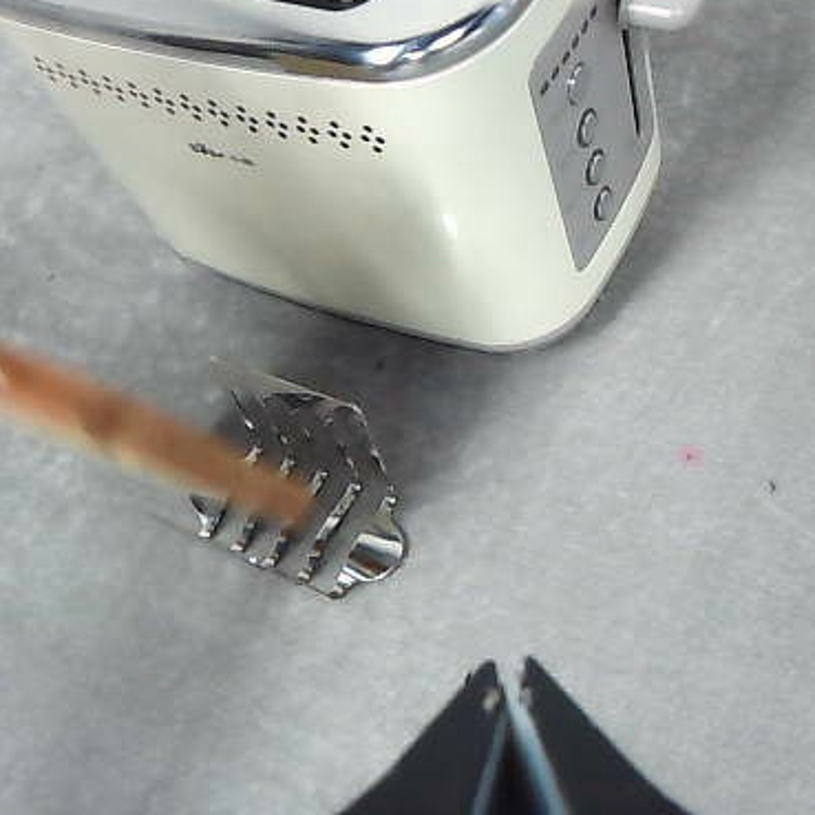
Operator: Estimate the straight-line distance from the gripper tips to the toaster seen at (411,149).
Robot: ~10.2 inches
